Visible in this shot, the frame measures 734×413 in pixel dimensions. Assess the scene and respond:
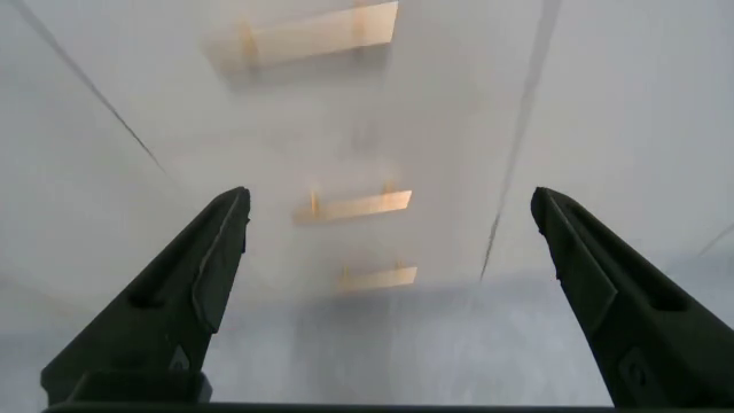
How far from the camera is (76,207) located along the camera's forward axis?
49.4 centimetres

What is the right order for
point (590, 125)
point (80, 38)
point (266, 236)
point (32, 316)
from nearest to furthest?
point (80, 38)
point (590, 125)
point (266, 236)
point (32, 316)

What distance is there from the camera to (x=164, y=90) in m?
0.368

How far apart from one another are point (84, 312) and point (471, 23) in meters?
0.900

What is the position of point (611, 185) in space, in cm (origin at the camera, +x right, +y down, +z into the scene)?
(36.3, -2.8, 54.8)

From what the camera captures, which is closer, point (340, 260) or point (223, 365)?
point (340, 260)

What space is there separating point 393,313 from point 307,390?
0.818 feet

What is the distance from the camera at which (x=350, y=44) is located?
0.356 m

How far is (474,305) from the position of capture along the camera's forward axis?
841mm

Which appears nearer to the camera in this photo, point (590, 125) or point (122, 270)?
point (590, 125)

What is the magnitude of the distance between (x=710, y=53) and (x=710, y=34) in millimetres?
23

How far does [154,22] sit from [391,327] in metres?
0.726

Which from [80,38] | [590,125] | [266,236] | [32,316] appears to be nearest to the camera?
[80,38]

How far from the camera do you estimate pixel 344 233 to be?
0.592 meters

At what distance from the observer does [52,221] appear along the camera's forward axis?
0.516 meters

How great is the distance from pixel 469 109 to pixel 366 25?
0.156 meters

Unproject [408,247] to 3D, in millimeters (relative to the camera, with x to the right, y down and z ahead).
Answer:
(75, 73, 640)

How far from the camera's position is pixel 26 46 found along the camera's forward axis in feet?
1.057

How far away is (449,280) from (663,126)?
0.444 meters

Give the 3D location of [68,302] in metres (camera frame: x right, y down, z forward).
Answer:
(-0.577, 0.192, 0.731)

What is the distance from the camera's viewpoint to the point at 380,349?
2.727ft

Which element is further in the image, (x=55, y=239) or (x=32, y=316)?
(x=32, y=316)

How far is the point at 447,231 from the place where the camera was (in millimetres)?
607
